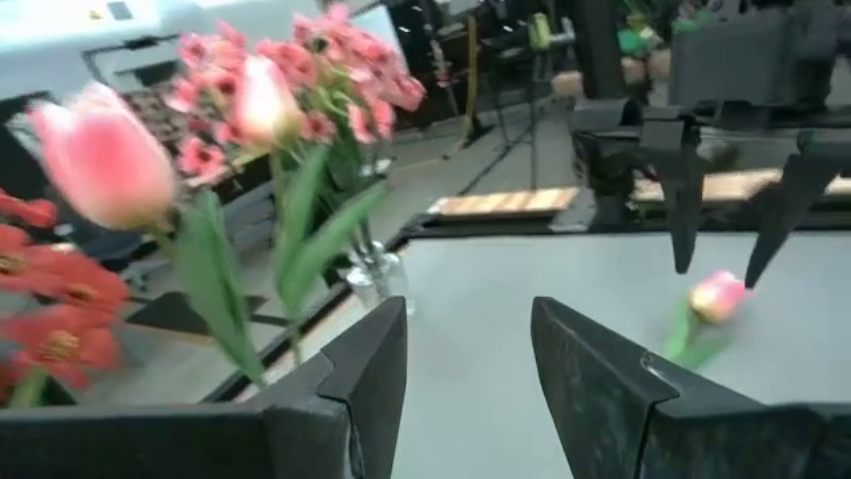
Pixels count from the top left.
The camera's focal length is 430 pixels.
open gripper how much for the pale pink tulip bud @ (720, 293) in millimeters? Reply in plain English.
A grasp on the pale pink tulip bud @ (720, 293) requires a jaw opening of about 48 millimeters.
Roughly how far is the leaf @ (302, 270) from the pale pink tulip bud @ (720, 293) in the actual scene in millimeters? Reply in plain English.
The segment joining the leaf @ (302, 270) and the pale pink tulip bud @ (720, 293) has a length of 352 millimeters.
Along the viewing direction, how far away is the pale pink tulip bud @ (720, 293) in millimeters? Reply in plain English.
From the lens, the pale pink tulip bud @ (720, 293) is about 374 millimeters away.
